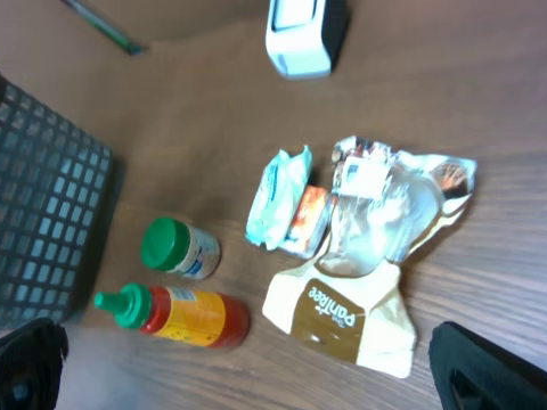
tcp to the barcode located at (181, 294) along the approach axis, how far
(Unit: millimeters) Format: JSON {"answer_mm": 226}
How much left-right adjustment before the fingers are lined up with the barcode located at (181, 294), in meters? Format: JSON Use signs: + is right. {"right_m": -0.075}
